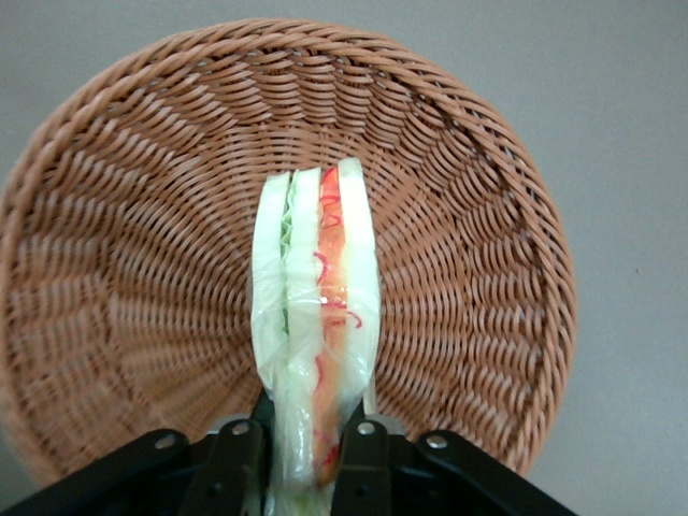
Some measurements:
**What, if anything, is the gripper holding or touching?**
The gripper is holding a wrapped sandwich.

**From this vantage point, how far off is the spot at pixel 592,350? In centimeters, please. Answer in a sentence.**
It's about 27.2 centimetres away.

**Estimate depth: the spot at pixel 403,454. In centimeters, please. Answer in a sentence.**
The depth is 11.2 centimetres.

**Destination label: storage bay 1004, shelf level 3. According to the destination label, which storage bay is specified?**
Storage bay 1004

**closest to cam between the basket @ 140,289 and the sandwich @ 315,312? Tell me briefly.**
Going with the sandwich.

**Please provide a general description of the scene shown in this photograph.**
The photograph looks down on a round, brown woven basket resting on a plain grey surface. A wrapped sandwich made with white bread, with green and orange-red fillings, is positioned over the basket. Black gripper fingers are visible at the bottom edge of the image.

